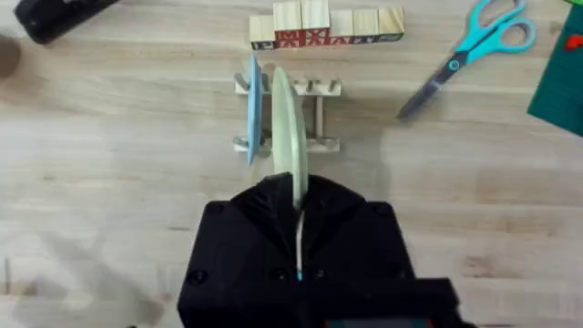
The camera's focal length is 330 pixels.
The point at (5, 216) appears at a camera distance of 16.3 in.
The point at (406, 167) appears at a camera distance of 16.2 in.
The point at (107, 199) appears at a camera distance of 16.3 in.
